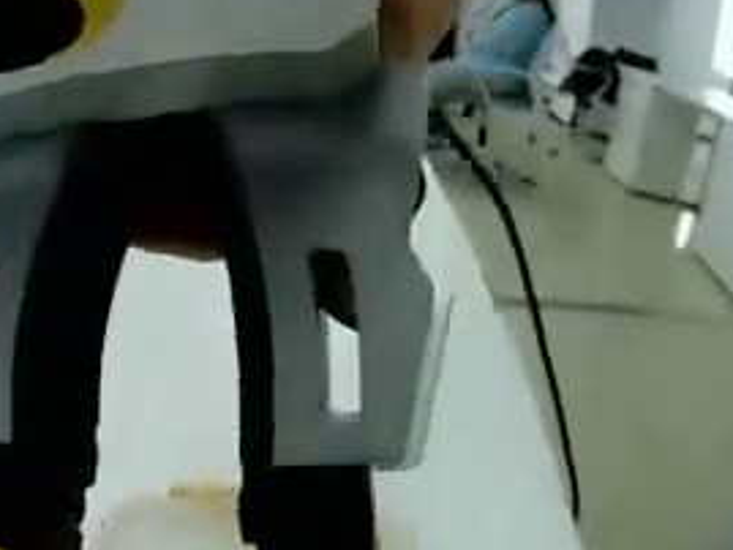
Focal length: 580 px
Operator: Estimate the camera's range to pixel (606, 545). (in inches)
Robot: 47.5 in
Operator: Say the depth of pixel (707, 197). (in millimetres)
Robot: 2657 mm
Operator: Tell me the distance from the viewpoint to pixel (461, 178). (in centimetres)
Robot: 315.1 cm
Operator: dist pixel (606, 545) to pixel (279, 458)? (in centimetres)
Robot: 140.4 cm
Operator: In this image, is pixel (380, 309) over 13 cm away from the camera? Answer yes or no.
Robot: No
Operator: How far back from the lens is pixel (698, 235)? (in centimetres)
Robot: 274.5 cm
